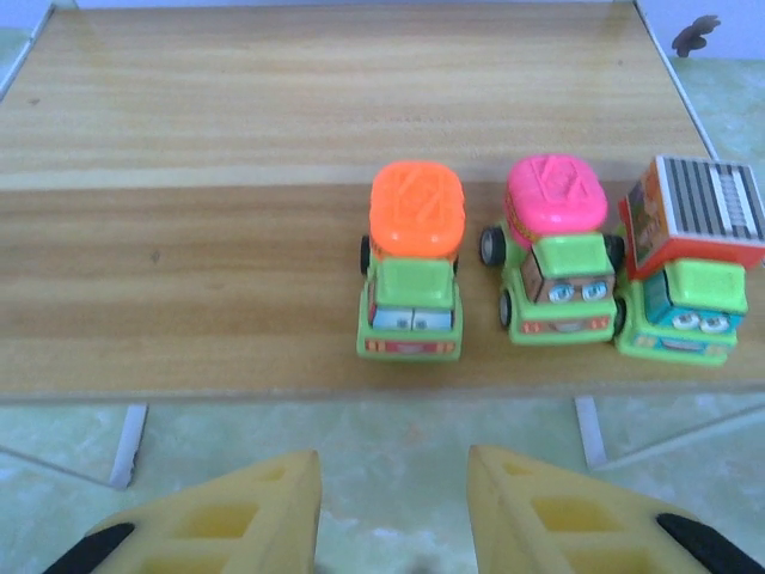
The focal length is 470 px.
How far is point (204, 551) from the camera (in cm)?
5.9
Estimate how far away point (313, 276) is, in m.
0.154
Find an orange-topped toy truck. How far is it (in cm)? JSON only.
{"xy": [410, 305], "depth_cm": 12.0}
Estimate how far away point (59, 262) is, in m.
0.157
